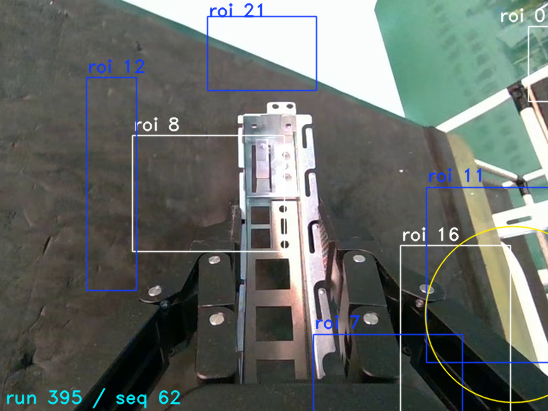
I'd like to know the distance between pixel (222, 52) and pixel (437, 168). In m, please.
0.212 metres
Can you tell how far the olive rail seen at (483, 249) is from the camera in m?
0.324 metres
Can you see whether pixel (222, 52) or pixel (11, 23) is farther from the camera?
Pixel (222, 52)
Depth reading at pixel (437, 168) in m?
0.330 metres
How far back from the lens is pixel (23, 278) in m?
0.121 metres
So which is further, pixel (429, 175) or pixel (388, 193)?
Pixel (429, 175)
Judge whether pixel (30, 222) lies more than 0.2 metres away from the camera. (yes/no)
No
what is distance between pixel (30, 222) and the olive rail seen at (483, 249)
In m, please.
0.331 metres
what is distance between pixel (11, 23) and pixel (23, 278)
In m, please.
0.108 metres
